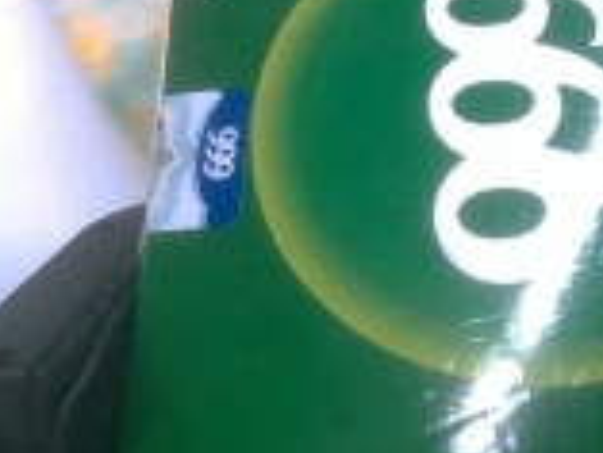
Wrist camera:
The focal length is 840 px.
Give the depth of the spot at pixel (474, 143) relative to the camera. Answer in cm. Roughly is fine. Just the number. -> 7
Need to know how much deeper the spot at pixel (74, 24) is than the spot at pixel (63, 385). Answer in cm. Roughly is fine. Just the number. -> 27
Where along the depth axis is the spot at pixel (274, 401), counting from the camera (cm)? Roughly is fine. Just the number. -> 7
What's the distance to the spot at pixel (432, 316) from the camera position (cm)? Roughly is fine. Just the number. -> 7
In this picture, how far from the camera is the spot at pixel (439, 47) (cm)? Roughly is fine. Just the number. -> 7
